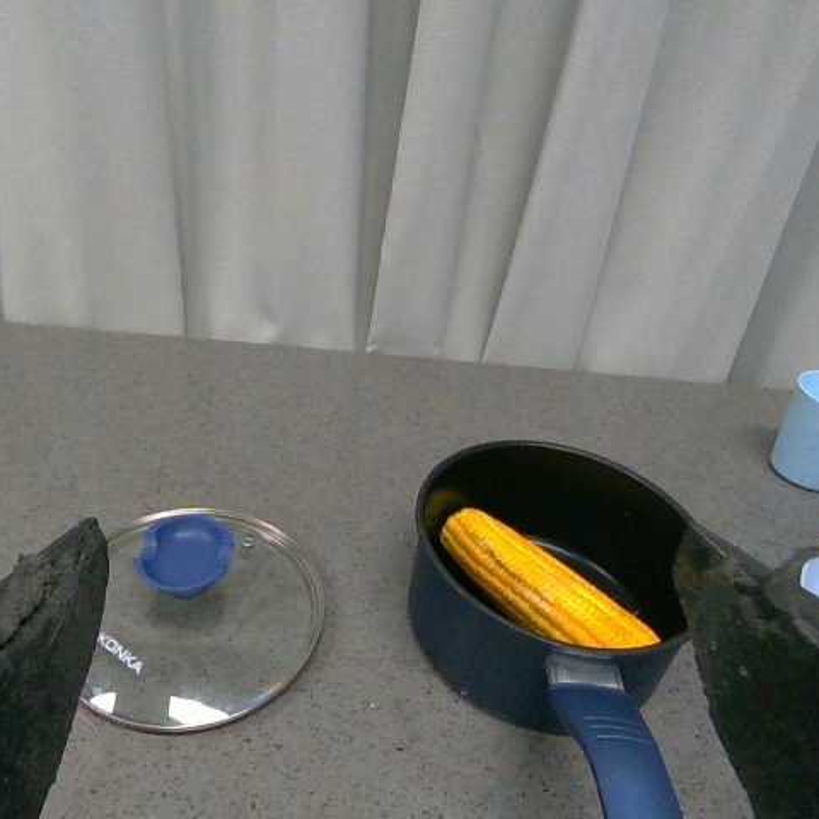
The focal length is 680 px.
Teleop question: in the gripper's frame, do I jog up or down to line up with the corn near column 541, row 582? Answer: Down
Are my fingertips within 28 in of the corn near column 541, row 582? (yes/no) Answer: Yes
